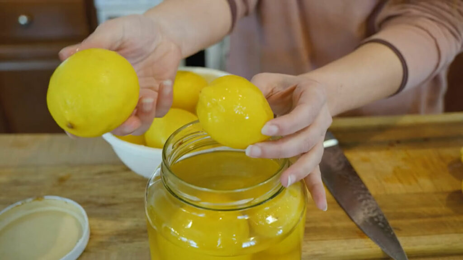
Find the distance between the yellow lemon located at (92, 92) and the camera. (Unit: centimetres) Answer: 49.4 cm
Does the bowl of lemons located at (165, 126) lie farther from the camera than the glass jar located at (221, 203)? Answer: Yes
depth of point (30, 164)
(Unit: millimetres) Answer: 730 mm
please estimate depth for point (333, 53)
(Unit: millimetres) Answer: 881 mm
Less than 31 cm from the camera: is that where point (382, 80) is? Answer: No
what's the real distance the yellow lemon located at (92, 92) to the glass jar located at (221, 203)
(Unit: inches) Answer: 5.6 in
